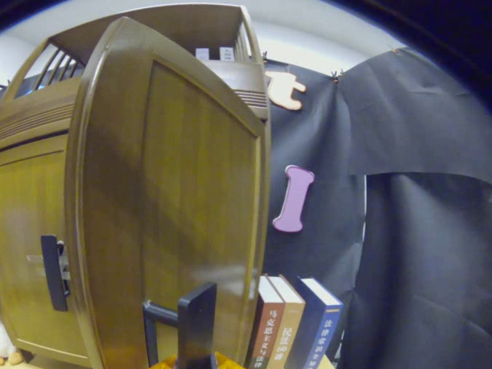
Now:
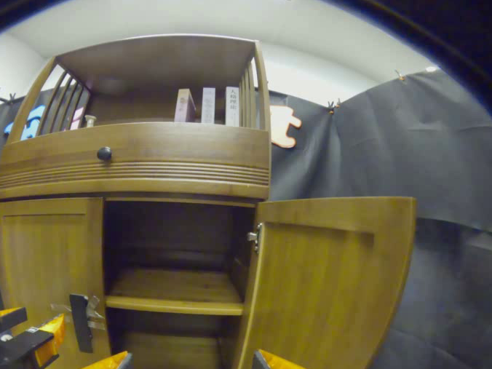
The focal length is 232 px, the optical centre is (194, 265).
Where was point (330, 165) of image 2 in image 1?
[340, 129]
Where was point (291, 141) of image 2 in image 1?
[296, 104]
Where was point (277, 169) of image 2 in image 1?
[284, 129]
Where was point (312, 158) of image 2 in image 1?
[321, 121]
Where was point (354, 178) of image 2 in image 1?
[367, 140]
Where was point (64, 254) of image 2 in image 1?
[40, 196]
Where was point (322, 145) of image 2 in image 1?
[329, 110]
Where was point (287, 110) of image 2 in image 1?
[290, 76]
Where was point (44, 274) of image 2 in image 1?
[18, 223]
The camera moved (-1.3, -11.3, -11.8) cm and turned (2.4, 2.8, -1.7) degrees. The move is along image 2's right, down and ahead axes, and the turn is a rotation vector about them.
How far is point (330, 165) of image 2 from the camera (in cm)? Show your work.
Same point in image 1: (340, 129)
Lens distortion: too large to triangulate
Depth ~ 101.3 cm
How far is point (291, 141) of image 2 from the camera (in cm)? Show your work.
Same point in image 1: (296, 104)
Lens distortion: too large to triangulate
Depth ~ 97.4 cm
